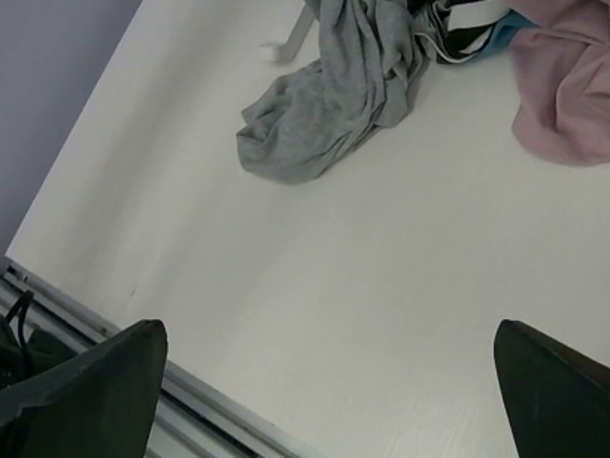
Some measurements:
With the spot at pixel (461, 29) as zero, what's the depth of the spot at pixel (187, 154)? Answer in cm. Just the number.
19.1

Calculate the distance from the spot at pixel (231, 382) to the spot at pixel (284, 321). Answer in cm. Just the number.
7.4

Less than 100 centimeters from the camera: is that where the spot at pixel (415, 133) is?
Yes.

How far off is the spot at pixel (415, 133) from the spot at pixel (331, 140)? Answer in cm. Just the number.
7.6

